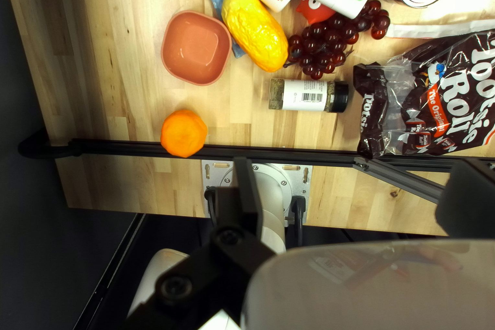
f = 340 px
Out of the brown candy bag at pixel (435, 93) and the spice jar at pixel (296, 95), which is bigger in real life?
The brown candy bag.
In the robot's view, is the pink bowl at pixel (197, 37) wider than 5 cm?
Yes.
Relative position in the image: is the spice jar right or left of the brown candy bag at pixel (435, 93)?
Left.
What camera-frame translation would place the brown candy bag at pixel (435, 93) exactly where the pink bowl at pixel (197, 37) is (left/right, up/down, forward/back)? Round it.
Left by 31 cm, up by 9 cm, forward by 4 cm.
